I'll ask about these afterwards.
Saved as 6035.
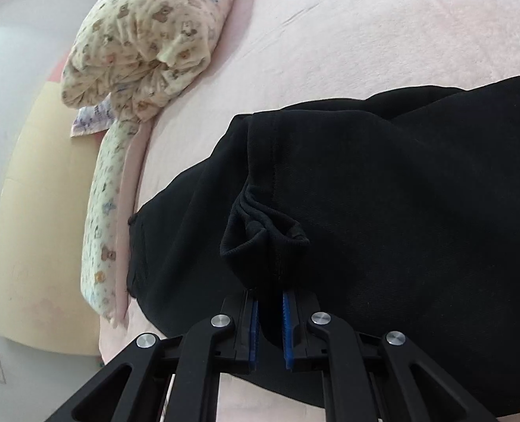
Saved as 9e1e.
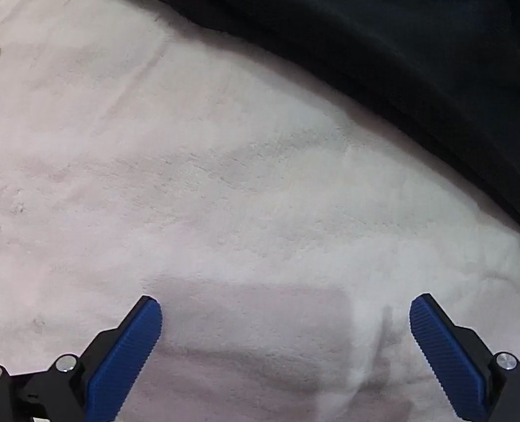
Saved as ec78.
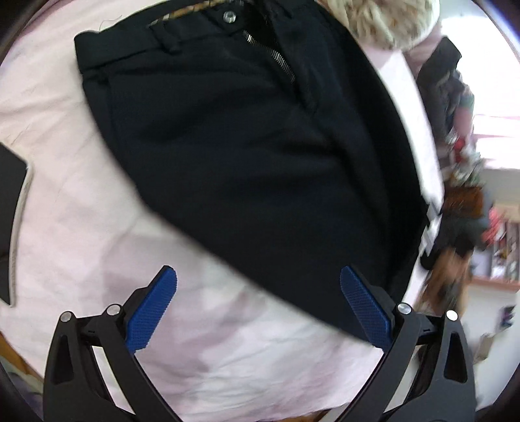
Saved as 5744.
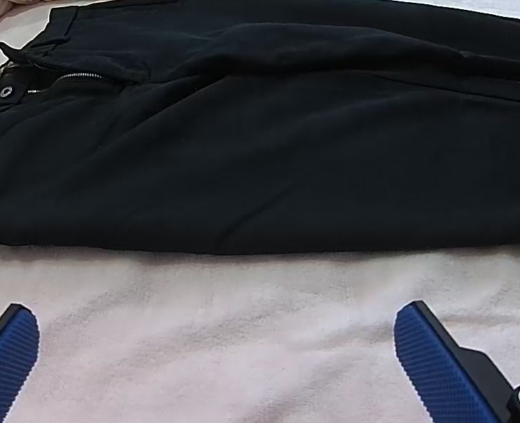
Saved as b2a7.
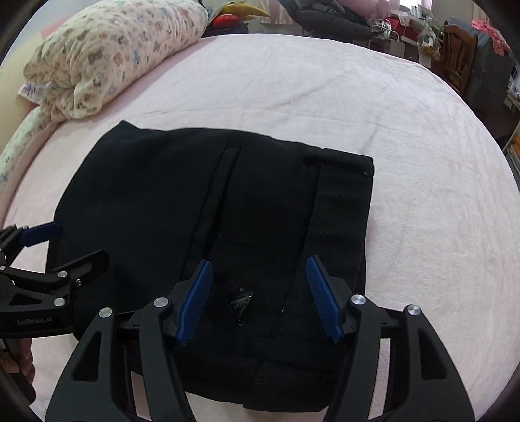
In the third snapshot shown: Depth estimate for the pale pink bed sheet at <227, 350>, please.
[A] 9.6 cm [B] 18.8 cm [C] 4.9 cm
B

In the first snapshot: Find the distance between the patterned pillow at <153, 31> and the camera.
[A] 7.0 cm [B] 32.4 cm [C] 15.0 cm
B

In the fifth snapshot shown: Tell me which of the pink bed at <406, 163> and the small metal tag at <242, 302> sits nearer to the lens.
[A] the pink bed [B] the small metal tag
B

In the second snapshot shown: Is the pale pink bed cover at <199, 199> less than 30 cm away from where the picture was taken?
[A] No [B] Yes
B

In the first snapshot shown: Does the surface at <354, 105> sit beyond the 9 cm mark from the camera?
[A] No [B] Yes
B

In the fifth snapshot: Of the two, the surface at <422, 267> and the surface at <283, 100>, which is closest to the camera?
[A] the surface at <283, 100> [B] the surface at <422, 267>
B

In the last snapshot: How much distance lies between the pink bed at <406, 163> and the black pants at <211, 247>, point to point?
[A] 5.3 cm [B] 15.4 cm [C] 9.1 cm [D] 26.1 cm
D

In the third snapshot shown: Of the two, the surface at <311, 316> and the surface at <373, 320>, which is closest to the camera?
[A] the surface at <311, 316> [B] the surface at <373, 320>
B

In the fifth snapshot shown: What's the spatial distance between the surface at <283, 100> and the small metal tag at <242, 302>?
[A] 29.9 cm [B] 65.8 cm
A

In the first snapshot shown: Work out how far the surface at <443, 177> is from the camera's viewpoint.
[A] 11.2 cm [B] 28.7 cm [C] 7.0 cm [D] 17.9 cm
A

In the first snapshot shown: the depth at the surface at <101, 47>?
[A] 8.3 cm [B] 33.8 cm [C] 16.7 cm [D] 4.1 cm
B

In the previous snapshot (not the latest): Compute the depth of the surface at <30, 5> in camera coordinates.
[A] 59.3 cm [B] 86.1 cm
A

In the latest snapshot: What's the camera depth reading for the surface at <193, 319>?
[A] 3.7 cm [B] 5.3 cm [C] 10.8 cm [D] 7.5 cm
D

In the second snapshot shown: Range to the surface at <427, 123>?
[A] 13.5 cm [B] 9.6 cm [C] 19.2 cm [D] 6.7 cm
A

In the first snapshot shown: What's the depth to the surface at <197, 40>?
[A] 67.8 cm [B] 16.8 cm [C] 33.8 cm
C

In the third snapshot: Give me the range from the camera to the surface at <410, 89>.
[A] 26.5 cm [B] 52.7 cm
B

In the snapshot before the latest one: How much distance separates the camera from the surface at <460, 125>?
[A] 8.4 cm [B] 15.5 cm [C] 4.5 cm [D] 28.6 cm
D

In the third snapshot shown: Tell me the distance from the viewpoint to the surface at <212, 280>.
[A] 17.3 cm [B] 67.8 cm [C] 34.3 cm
A

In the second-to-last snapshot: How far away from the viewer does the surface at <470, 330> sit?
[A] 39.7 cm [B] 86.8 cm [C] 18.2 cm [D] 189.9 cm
C

